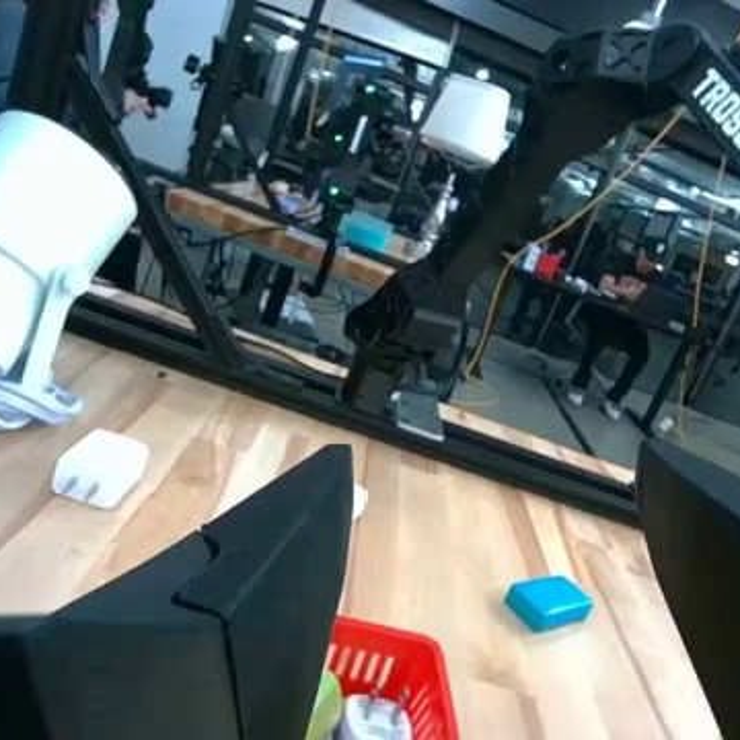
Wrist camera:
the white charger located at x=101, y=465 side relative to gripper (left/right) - left
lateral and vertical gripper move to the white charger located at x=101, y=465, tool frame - left by 22 cm / down by 14 cm
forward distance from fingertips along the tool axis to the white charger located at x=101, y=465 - 26 cm
